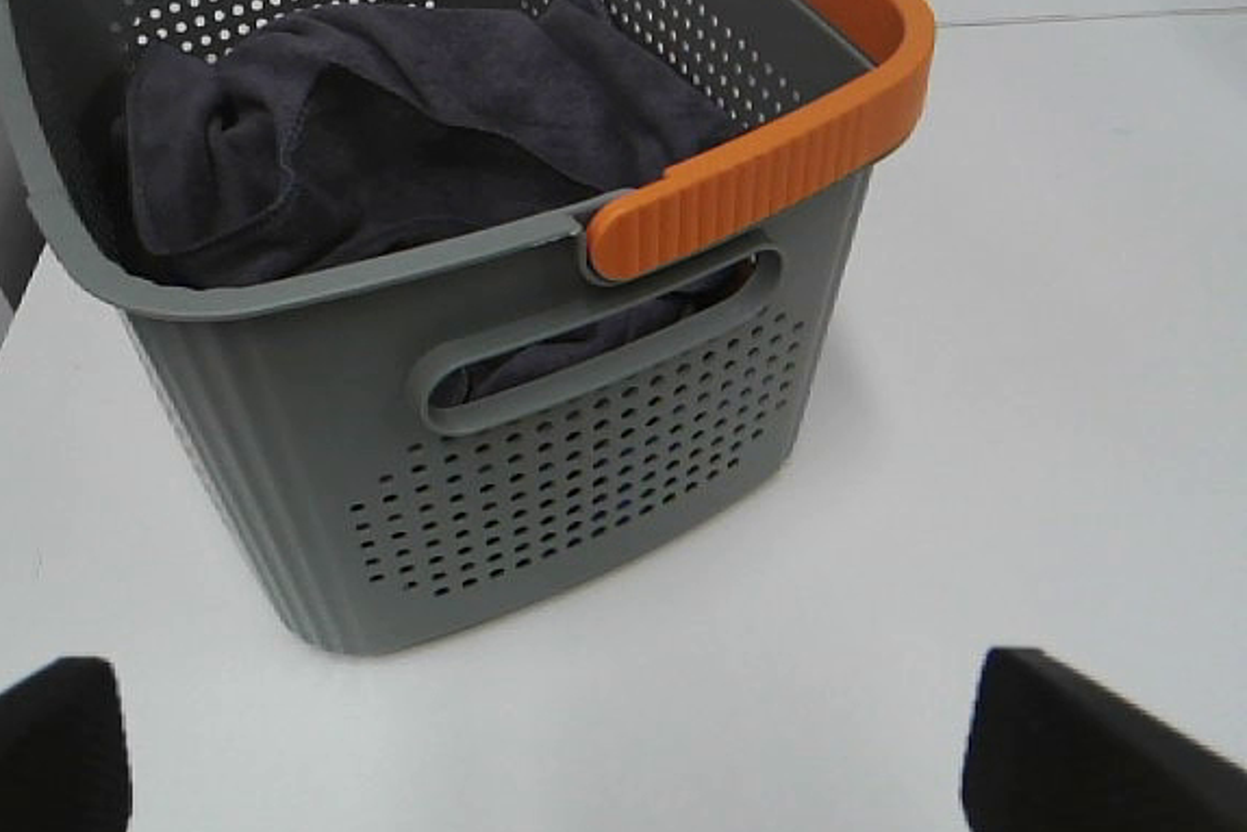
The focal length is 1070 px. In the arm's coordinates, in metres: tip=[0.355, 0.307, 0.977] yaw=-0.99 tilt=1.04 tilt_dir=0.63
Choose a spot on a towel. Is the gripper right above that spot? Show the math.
Towel: at (398, 129)
Where the gripper would land: below the picture
Offset right in the picture ~ -0.068 m
Offset up in the picture ~ 0.317 m
Picture right, in the arm's axes = (cos(yaw), sin(yaw)) = (cos(-0.99), sin(-0.99)) = (0.549, -0.836)
Picture up, in the arm's axes = (-sin(yaw), cos(yaw)) = (0.836, 0.549)
Move = offset right * picture right + offset up * picture up = -0.068 * (0.549, -0.836) + 0.317 * (0.836, 0.549) = (0.228, 0.231) m
New position = tip + move = (0.355, 0.307) + (0.228, 0.231) = (0.583, 0.538) m
Distance to move = sqrt(0.228**2 + 0.231**2) = 0.325 m
Lined up (within 0.02 m)? 0.325 >= 0.02, so no
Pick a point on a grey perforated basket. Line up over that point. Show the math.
Grey perforated basket: at (574, 474)
Where the gripper would land: below the picture
Offset right in the picture ~ -0.001 m
Offset up in the picture ~ 0.167 m
Picture right, in the arm's axes = (cos(yaw), sin(yaw)) = (cos(-0.99), sin(-0.99)) = (0.549, -0.836)
Picture up, in the arm's axes = (-sin(yaw), cos(yaw)) = (0.836, 0.549)
Move = offset right * picture right + offset up * picture up = -0.001 * (0.549, -0.836) + 0.167 * (0.836, 0.549) = (0.139, 0.093) m
New position = tip + move = (0.355, 0.307) + (0.139, 0.093) = (0.494, 0.400) m
Distance to move = sqrt(0.139**2 + 0.093**2) = 0.167 m
Lined up before the move (within 0.02 m)? 0.167 >= 0.02, so no
